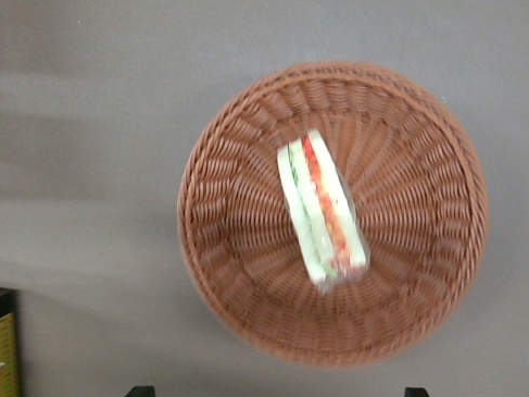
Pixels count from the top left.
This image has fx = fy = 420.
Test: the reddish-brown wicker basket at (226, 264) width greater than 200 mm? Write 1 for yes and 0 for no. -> 1
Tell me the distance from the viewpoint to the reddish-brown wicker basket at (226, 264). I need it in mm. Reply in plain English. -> The z-distance from the camera to the reddish-brown wicker basket at (226, 264) is 445 mm.
